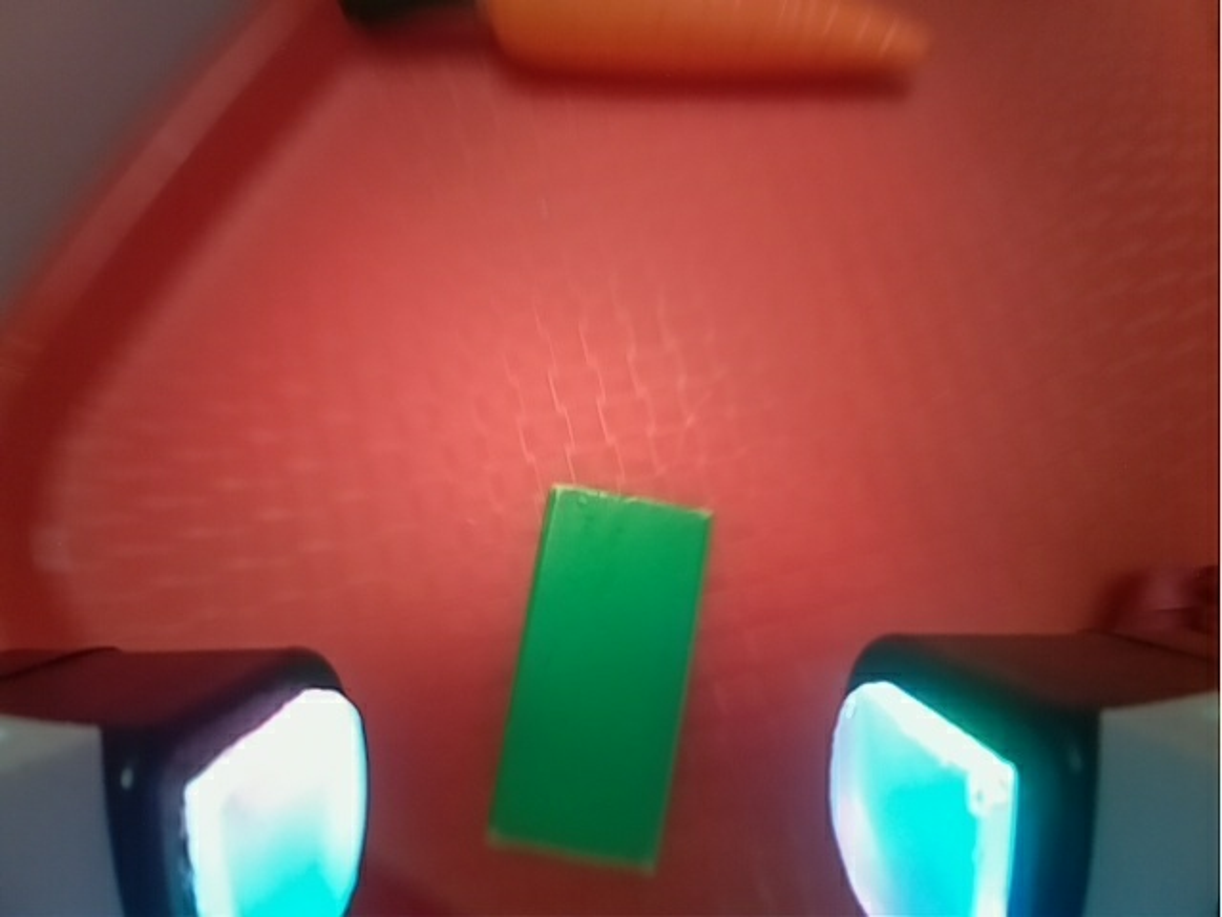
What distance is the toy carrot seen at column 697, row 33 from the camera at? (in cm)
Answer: 13.2 centimetres
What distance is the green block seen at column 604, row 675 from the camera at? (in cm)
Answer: 11.2 centimetres
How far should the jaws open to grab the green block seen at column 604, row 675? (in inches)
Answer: 1.2 inches
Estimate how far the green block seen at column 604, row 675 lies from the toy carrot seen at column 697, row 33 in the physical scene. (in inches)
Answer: 5.3 inches
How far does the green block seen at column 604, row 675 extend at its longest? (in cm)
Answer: 6.4 centimetres
